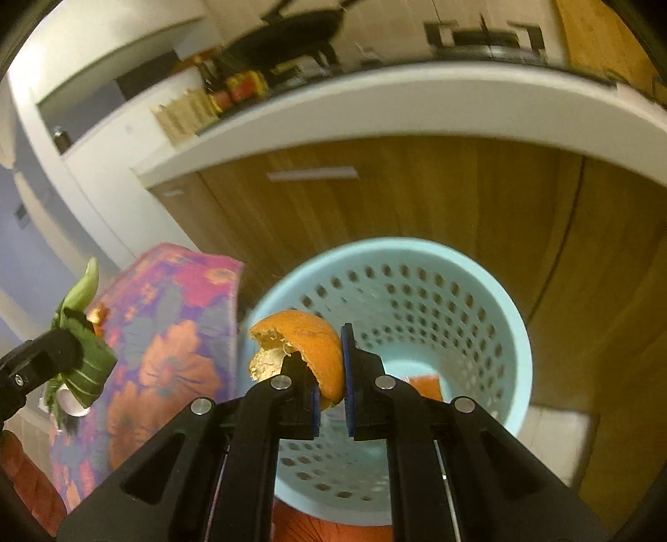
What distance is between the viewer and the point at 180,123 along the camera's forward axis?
2.017 ft

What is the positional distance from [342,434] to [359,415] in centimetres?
25.1

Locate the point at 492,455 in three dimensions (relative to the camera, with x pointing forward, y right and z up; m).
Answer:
(0.047, 0.044, -0.051)

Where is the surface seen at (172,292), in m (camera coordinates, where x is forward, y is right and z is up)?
(0.253, -0.182, -0.025)

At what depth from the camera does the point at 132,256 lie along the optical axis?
25.69 inches

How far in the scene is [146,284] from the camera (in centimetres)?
30.2

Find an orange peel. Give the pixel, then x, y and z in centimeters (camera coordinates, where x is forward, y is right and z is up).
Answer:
(308, 345), at (9.7, -0.9, -2.9)

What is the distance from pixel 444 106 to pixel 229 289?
0.26m

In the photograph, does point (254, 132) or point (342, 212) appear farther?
point (342, 212)

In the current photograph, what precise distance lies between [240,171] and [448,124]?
0.32 metres

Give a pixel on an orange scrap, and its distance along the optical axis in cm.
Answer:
(425, 386), 36.5 cm

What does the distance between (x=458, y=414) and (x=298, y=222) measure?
1.263 feet

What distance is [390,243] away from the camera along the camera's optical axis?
26.8cm

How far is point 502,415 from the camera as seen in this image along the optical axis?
0.14 m

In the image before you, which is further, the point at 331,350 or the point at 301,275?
the point at 301,275

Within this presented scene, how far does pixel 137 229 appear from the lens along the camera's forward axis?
654 mm

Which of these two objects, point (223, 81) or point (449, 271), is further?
point (223, 81)

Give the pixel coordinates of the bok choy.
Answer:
[88,358]

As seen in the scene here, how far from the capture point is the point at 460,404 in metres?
0.07

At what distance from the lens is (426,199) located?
0.833 feet
